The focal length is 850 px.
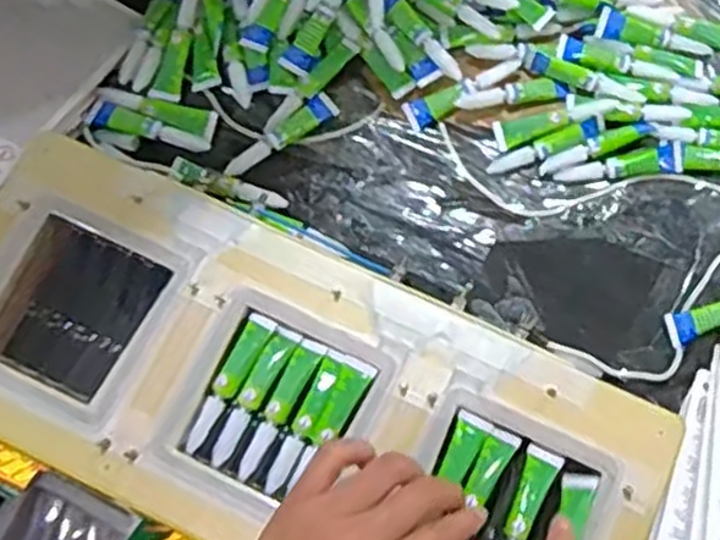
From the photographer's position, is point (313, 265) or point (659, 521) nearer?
point (659, 521)

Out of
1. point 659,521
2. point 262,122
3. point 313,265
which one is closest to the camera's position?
point 659,521

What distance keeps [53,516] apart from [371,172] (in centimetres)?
26.6

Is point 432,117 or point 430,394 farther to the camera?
point 432,117

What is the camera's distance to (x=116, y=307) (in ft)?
1.746

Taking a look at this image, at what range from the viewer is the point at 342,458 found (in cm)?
43.6

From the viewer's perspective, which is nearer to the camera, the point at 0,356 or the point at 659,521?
the point at 659,521

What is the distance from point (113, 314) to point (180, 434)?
0.272 ft

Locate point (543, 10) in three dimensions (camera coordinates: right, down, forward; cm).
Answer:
(12.2, -17.4, 54.5)

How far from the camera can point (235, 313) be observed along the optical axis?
517 millimetres

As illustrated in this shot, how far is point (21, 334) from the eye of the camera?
1.768ft

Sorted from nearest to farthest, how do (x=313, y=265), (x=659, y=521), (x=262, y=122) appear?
(x=659, y=521), (x=313, y=265), (x=262, y=122)

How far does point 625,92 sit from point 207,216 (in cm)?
27.7

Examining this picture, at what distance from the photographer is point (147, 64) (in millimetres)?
587

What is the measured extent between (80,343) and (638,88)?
37.9cm

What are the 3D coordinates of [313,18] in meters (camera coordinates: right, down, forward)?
(-0.030, -0.169, 0.568)

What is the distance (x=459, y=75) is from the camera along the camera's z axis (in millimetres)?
550

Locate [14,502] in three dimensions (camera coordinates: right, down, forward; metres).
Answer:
(-0.183, 0.123, 0.514)

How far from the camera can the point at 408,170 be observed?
0.562m

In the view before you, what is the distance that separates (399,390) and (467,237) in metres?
0.113

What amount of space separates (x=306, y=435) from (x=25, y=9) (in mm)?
347

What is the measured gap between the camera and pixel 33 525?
20.32 inches

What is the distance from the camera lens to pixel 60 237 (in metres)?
0.545
